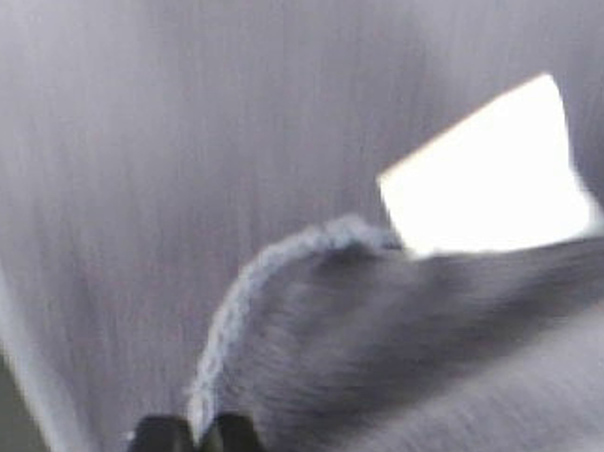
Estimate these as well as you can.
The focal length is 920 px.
**Question:** Would a 0.03 m slot accommodate the small white label at x=496, y=186 widthwise? Write 1 for yes and 0 for no.
**Answer:** 0

**Question:** The small white label at x=496, y=186 — depth? Round it.
**Answer:** 0.28 m

